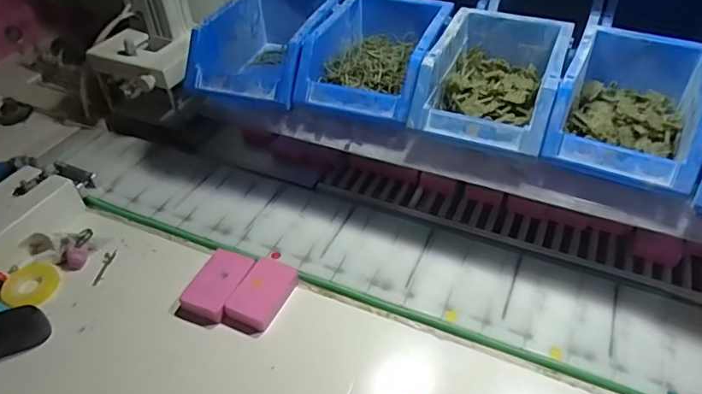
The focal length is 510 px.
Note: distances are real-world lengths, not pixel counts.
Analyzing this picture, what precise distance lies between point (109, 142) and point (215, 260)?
30.2 centimetres

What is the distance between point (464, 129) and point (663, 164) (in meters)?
0.166

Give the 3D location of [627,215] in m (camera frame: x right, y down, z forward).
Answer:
(0.240, 0.016, 0.433)

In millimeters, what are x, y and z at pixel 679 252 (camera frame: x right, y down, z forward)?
(339, 57, 512)

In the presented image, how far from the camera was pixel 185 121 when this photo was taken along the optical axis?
0.721m

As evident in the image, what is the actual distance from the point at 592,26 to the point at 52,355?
0.618 meters

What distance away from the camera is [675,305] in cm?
47.5

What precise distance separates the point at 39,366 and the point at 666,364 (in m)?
0.549

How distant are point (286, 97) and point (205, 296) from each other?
0.210m

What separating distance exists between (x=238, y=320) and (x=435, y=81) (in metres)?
0.295

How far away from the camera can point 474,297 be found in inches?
19.32

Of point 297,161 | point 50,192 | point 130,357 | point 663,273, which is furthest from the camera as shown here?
point 297,161

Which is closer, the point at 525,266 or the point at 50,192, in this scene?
the point at 525,266

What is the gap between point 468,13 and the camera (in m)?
0.549

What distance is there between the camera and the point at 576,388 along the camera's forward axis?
42.4 centimetres

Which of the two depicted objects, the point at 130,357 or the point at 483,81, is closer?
the point at 130,357

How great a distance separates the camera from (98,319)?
0.503 m

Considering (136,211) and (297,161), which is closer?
(136,211)

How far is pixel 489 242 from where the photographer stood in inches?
21.57

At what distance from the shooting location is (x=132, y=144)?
0.702 meters

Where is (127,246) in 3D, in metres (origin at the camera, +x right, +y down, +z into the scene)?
(-0.241, 0.054, 0.564)

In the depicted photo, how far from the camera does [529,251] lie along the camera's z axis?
0.535 metres

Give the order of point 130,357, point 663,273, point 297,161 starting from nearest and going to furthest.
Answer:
1. point 130,357
2. point 663,273
3. point 297,161
